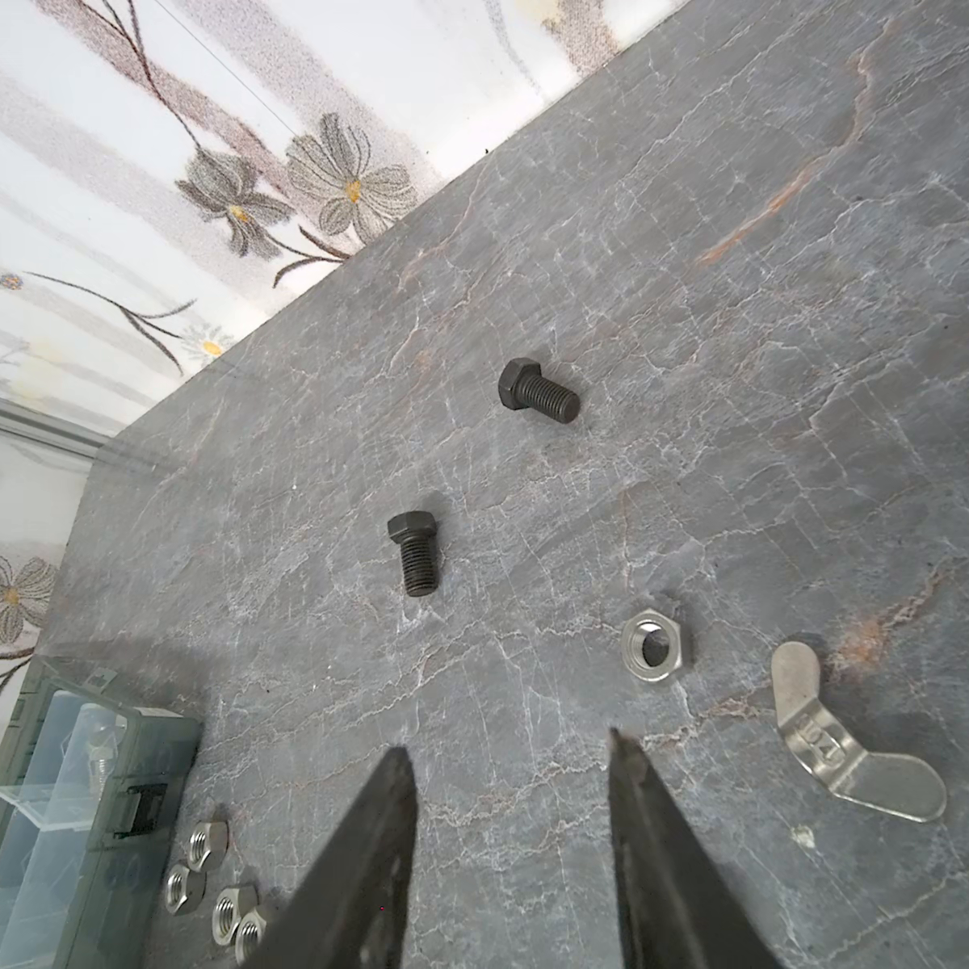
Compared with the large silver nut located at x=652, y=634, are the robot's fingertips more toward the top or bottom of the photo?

bottom

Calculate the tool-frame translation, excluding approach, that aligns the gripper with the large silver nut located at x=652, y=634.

0.059 m to the right / 0.065 m down

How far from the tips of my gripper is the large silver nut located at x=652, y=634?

about 0.134 m

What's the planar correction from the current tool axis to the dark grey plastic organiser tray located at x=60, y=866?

0.295 m to the left / 0.299 m down

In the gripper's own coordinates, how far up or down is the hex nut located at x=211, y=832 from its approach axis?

0.245 m down

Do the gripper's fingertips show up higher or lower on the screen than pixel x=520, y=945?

higher

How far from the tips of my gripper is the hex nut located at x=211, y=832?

about 0.333 m

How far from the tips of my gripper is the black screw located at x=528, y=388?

about 0.201 m

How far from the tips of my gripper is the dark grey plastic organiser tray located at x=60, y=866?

about 0.447 m

